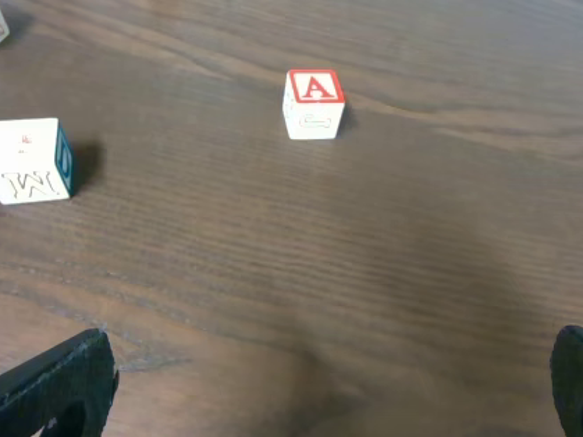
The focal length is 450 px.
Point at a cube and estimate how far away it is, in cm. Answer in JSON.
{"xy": [312, 93], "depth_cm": 25.8}
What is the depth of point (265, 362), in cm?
19.7
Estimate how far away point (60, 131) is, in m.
0.218
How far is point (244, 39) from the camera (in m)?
0.326
